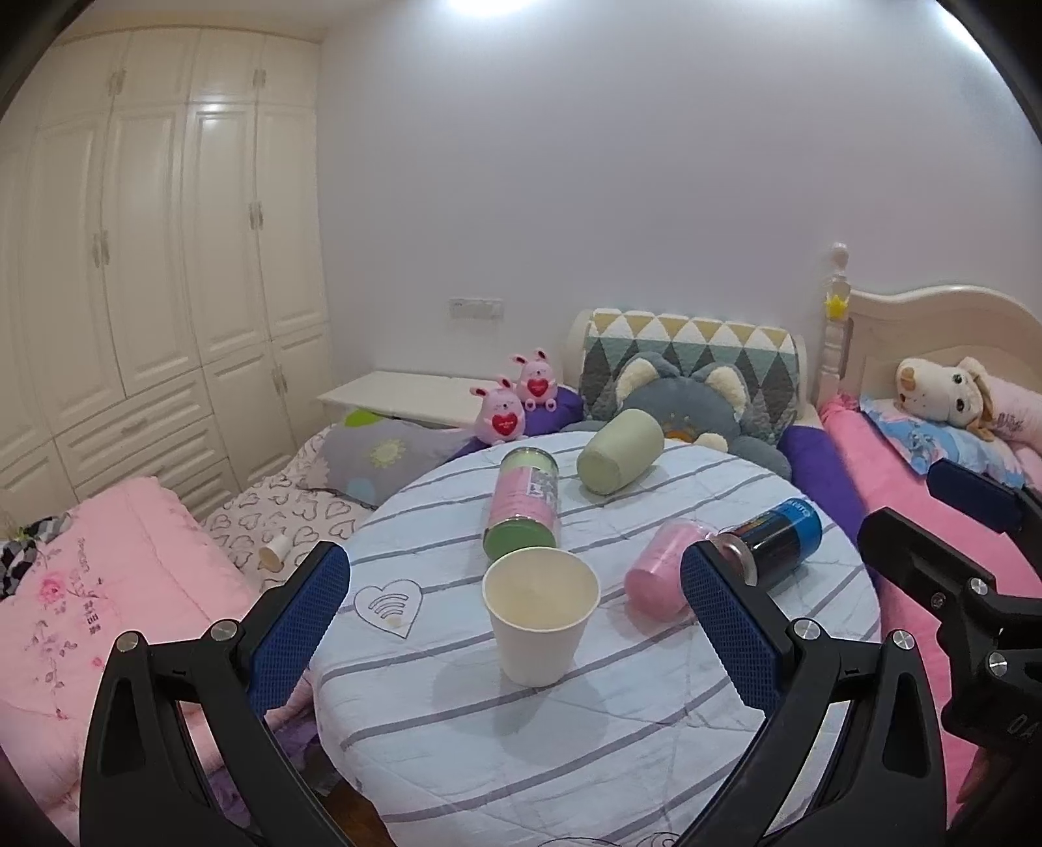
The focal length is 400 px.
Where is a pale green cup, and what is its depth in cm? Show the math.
Location: (619, 460)
Edges: (599, 431), (641, 476)
Span in the image = sqrt((641 - 599)**2 + (476 - 431)**2) = 62 px
Actual span ~ 7.5 cm
Distance = focal length * actual span / span in the image = 400 * 7.5 / 62 = 48.4 cm
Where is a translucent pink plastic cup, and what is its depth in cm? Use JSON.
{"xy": [661, 577], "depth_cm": 27.6}
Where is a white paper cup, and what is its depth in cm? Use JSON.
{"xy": [541, 616], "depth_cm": 24.6}
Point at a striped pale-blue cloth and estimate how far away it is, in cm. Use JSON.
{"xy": [456, 737], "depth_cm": 20.5}
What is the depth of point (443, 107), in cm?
124.2
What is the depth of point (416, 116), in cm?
130.3
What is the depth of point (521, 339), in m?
1.523
